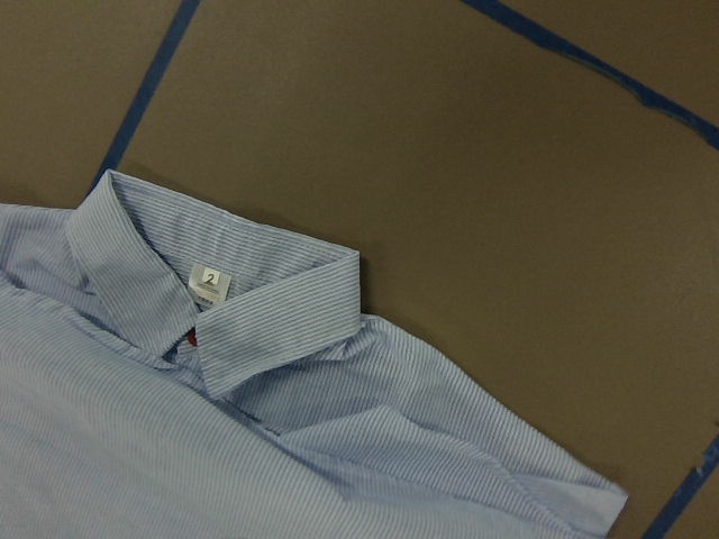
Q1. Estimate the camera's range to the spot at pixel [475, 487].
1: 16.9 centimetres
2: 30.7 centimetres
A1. 2

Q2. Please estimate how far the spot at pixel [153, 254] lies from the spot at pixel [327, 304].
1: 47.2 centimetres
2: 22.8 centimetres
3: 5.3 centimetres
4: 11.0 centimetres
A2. 4

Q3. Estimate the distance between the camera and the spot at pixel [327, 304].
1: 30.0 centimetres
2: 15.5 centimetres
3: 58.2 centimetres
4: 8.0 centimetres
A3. 1

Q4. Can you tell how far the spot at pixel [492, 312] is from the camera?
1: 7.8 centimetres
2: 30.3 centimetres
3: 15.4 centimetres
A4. 2

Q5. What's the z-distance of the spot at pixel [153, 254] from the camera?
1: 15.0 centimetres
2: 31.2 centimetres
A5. 2

